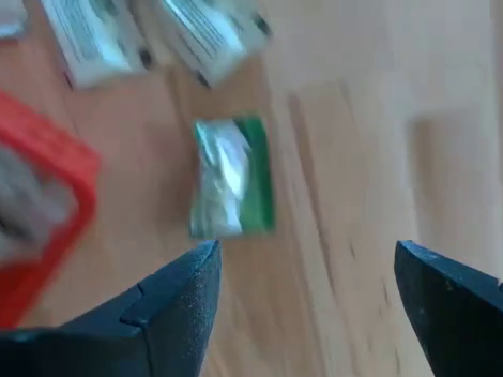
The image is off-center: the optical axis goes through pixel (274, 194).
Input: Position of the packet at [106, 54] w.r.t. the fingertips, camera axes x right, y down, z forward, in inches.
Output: -2.8, -2.7, 0.5
